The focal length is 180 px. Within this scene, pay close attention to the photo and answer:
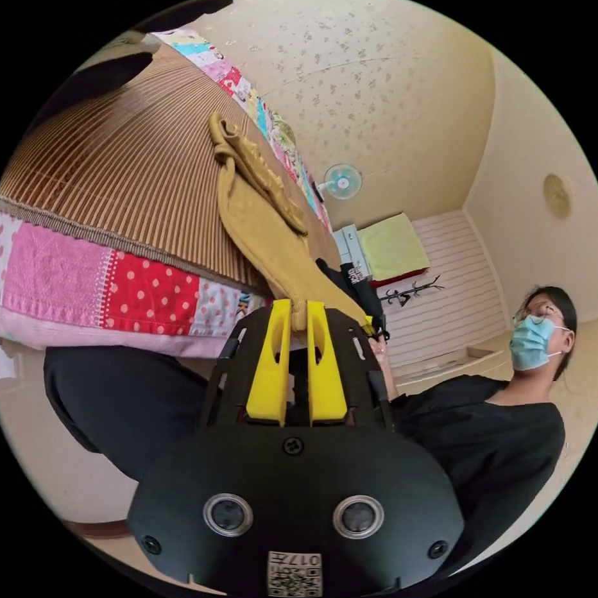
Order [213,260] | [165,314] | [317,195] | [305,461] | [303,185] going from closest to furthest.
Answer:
[305,461], [165,314], [213,260], [303,185], [317,195]

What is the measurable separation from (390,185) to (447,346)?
303.4cm

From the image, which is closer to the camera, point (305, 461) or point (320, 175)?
point (305, 461)

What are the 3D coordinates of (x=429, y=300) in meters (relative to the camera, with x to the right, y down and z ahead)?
(2.484, 0.007, 2.908)

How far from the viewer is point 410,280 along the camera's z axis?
3066 millimetres

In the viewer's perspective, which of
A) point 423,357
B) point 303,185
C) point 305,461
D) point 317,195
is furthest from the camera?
point 423,357

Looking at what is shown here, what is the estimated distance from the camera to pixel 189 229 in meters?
0.256

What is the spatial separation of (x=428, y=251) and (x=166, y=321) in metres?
3.983

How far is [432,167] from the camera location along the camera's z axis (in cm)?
187.2

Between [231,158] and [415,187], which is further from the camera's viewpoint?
[415,187]

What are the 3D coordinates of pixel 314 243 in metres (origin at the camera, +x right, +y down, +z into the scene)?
(0.096, -0.359, 1.134)

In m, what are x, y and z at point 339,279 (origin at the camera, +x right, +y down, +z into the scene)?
(0.242, -0.118, 1.057)

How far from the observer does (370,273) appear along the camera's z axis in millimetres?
2903

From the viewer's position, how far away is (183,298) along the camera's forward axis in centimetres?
23.6

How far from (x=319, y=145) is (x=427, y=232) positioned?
2739 mm

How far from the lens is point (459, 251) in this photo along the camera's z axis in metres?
2.650

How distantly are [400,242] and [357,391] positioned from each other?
3.520 metres

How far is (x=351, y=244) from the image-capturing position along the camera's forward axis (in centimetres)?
309.4

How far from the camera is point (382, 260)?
300.6cm

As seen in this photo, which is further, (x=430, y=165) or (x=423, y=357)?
(x=423, y=357)

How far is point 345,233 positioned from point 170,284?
3.328 meters

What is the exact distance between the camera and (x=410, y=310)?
10.048 ft

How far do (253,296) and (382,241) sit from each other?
3284 mm
